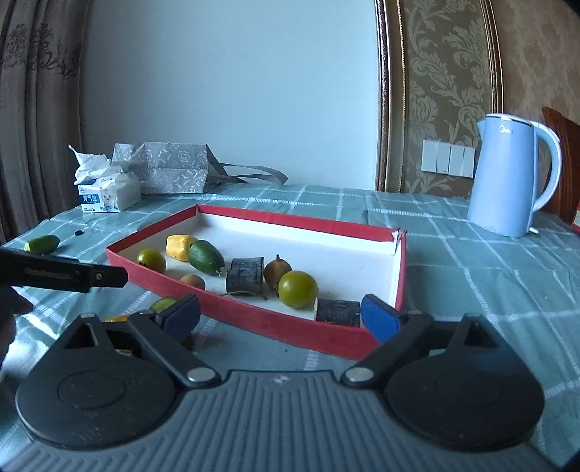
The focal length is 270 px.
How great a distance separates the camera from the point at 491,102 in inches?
21.49

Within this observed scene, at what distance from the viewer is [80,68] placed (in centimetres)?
84.8

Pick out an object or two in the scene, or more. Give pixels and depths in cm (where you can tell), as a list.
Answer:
- red box (286, 329): 18.6 cm
- pale blue kettle (509, 174)
- silver patterned bag (167, 167): 60.3 cm
- yellow chunk (179, 246): 30.7 cm
- tissue pack (105, 192): 49.2 cm
- green oval fruit (206, 257): 27.9 cm

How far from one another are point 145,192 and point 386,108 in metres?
0.66

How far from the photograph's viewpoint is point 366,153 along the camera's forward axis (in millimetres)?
758

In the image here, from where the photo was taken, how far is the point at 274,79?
2.445 feet

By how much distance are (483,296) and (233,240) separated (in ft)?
1.08

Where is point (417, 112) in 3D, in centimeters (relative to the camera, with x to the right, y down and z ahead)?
(37.9, -32.7, 62.4)

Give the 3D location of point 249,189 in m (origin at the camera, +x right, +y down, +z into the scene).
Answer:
(-0.073, -0.102, 0.651)

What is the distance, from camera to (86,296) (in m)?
0.24

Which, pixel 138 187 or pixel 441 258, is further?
pixel 138 187

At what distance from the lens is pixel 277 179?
27.12 inches

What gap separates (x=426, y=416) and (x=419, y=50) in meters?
0.83

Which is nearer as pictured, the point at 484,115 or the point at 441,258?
the point at 441,258

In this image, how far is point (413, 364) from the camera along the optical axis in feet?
0.18

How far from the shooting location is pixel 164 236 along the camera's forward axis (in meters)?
0.36

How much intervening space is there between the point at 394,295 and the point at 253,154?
711mm

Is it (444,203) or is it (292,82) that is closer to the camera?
(444,203)
